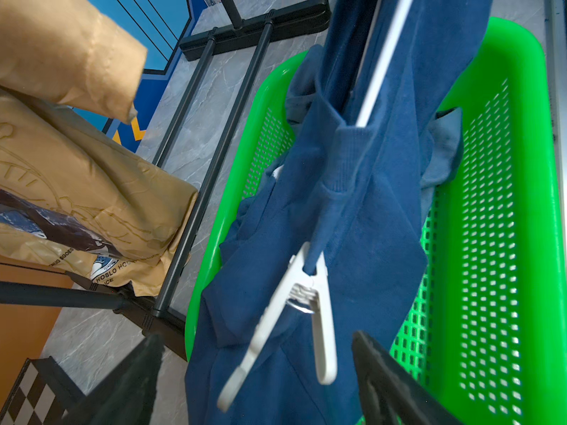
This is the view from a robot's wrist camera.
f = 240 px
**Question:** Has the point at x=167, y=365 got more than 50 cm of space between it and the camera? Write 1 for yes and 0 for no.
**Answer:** 0

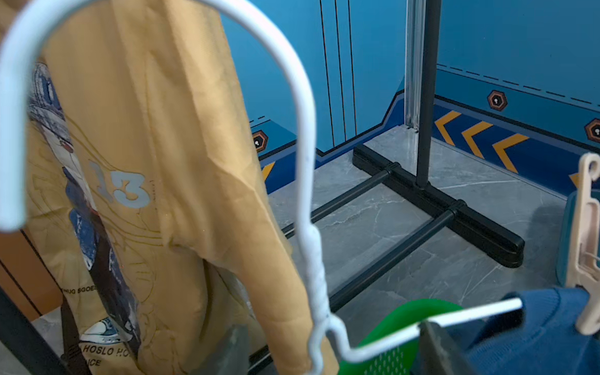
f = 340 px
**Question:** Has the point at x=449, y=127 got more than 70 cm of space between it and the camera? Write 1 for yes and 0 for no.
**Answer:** 1

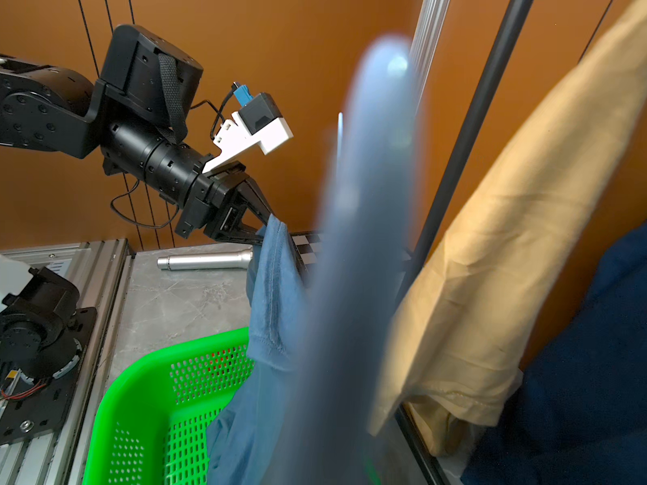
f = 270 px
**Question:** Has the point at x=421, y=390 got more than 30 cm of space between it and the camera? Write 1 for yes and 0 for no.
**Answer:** 0

